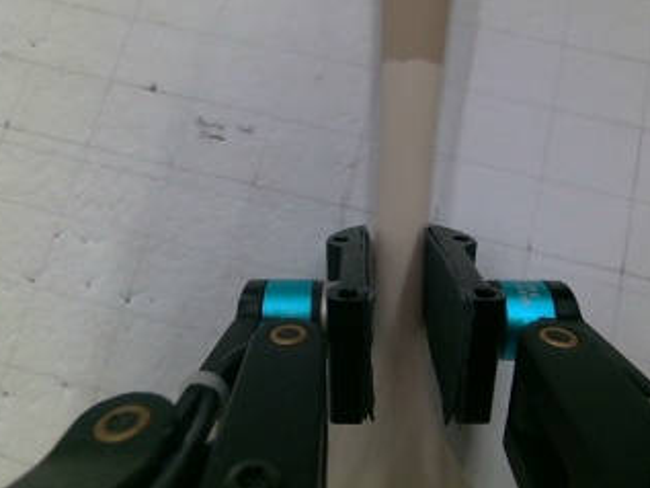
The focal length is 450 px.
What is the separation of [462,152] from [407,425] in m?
0.069

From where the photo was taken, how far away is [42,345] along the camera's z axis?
116 millimetres

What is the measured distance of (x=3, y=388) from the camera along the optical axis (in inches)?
4.52

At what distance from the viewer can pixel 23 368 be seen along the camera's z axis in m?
0.115

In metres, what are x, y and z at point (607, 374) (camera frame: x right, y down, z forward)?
(0.039, 0.018, 0.058)

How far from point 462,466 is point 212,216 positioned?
0.272 feet

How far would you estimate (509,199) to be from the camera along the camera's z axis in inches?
4.41

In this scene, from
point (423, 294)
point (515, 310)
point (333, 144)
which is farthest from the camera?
point (333, 144)

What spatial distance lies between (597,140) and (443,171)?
0.139ft

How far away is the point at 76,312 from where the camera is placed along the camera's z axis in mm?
116

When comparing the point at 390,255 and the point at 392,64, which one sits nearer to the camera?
the point at 390,255

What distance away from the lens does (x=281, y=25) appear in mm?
126

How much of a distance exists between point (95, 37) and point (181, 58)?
1.03 inches

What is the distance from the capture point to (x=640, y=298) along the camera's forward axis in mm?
105

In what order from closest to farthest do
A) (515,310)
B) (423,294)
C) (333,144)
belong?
(515,310)
(423,294)
(333,144)

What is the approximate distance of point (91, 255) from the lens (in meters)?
0.119

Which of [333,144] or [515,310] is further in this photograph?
[333,144]

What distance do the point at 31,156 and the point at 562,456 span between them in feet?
0.457

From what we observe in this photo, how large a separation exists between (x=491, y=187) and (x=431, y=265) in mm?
36

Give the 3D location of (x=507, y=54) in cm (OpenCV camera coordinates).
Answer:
(5.0, -5.2, 11.9)

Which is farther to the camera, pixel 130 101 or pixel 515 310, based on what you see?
pixel 130 101

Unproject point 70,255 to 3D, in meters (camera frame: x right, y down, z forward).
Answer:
(-0.065, 0.003, 0.119)

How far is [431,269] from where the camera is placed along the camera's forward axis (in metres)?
0.090
